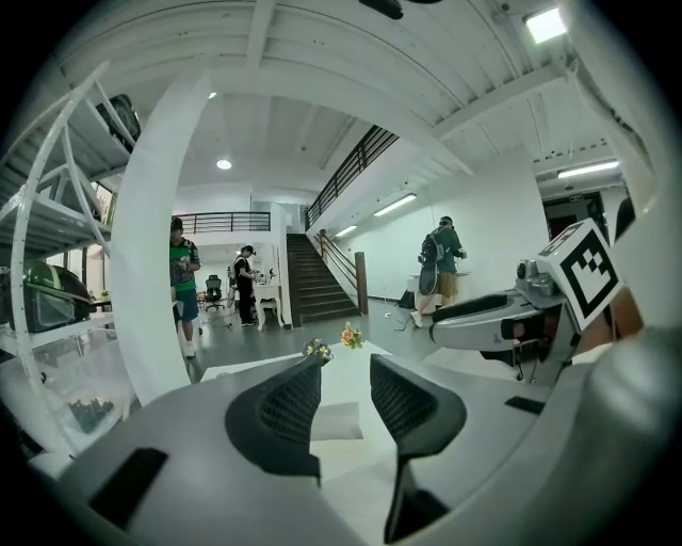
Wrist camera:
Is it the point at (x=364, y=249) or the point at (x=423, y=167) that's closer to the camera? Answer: The point at (x=423, y=167)
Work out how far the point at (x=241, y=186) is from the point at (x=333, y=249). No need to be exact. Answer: About 15 ft
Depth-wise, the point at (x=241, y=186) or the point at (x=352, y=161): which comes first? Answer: The point at (x=352, y=161)
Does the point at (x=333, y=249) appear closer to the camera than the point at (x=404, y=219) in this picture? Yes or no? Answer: No
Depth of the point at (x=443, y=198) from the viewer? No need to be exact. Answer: About 9 ft
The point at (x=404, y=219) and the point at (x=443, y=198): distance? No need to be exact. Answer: About 3 ft
